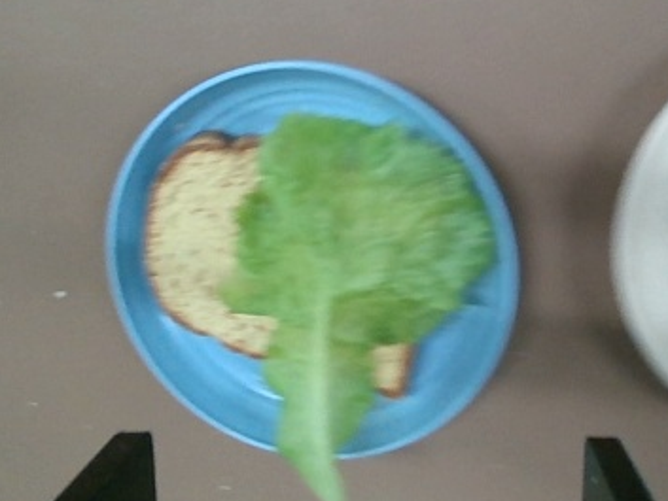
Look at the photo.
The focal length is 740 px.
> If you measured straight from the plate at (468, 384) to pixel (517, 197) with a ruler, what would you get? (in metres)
Around 0.092 m
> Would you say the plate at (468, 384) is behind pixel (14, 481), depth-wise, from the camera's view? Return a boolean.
False
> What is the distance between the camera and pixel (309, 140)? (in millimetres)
Around 315 mm
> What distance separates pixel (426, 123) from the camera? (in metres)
Around 0.316 m
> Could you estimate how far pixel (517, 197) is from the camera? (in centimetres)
Around 33.9 cm
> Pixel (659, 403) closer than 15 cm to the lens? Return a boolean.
False
